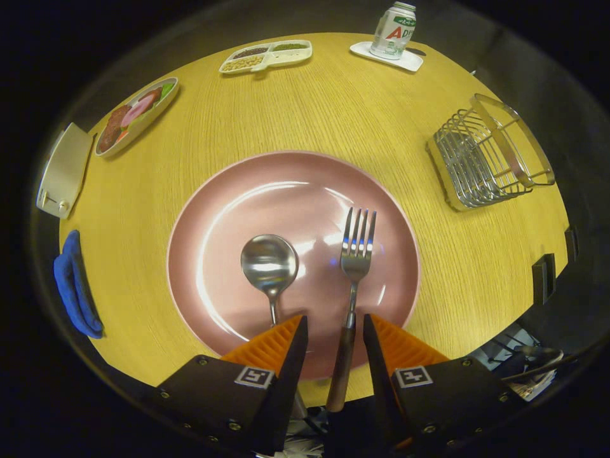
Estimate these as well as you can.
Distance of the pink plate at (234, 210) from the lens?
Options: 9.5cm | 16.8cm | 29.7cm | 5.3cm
16.8cm
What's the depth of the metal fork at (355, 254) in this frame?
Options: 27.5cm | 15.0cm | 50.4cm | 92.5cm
15.0cm
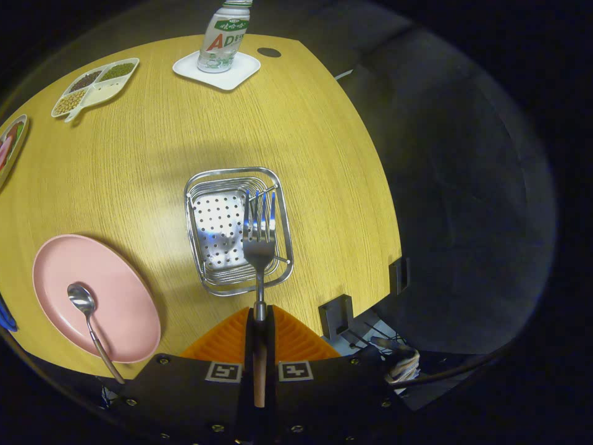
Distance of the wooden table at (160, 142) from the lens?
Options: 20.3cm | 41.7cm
20.3cm
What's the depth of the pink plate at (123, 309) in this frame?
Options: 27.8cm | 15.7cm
15.7cm
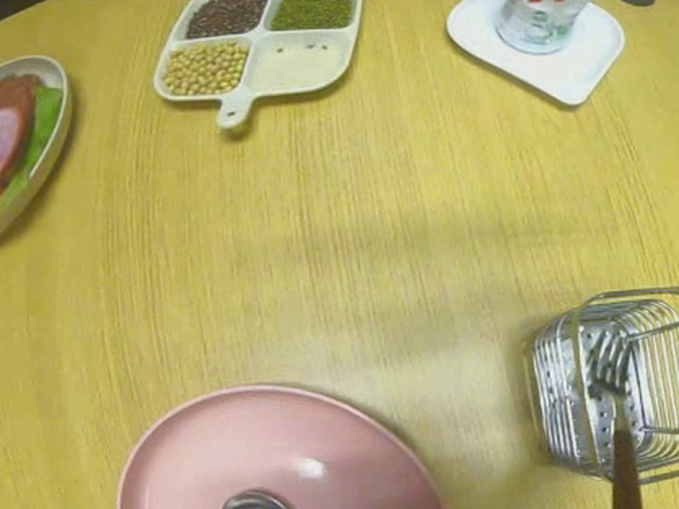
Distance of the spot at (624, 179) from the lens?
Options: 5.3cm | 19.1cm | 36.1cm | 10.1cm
36.1cm
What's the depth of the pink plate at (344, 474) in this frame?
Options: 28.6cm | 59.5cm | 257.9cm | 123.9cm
28.6cm
